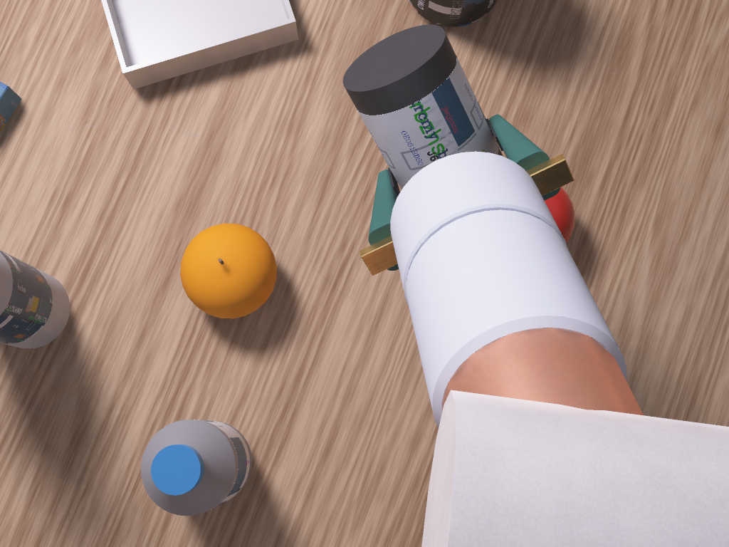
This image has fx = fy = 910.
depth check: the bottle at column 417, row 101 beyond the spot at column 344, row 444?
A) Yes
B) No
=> B)
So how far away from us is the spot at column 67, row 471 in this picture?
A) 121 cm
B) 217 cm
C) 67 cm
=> C)
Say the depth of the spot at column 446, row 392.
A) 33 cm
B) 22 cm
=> A)
